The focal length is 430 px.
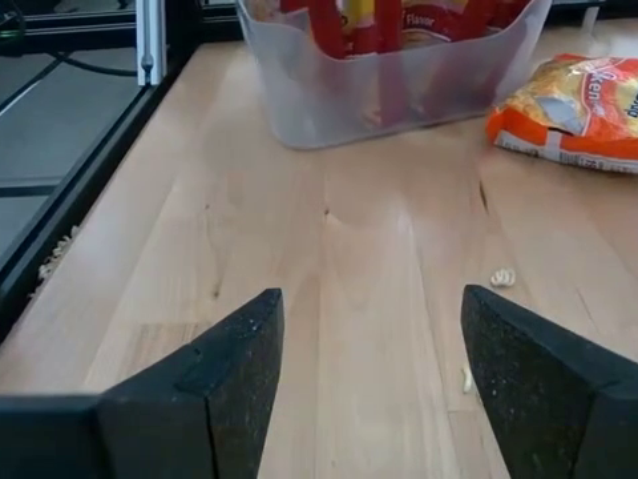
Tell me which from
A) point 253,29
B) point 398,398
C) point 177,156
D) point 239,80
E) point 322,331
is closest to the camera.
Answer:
point 398,398

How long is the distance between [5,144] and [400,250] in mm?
2369

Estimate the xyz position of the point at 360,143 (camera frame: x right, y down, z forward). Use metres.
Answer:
(0.028, -0.065, 0.291)

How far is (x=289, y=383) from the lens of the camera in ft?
0.538

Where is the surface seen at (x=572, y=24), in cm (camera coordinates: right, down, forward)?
(25.5, -21.6, 42.6)

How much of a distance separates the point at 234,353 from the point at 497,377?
53 millimetres

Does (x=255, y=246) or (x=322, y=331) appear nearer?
(x=322, y=331)

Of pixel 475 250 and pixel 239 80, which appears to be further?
pixel 239 80

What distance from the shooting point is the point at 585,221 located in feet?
0.708

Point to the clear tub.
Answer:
(396, 67)

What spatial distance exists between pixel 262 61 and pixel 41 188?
69.61 inches

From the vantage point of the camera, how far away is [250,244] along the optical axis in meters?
0.225

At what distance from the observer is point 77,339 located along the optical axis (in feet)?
0.619

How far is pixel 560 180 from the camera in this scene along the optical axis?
24.3 cm

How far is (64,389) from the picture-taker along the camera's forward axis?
171 millimetres

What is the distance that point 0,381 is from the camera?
6.95 inches

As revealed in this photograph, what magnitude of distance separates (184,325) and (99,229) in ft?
0.313

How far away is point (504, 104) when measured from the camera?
10.28 inches
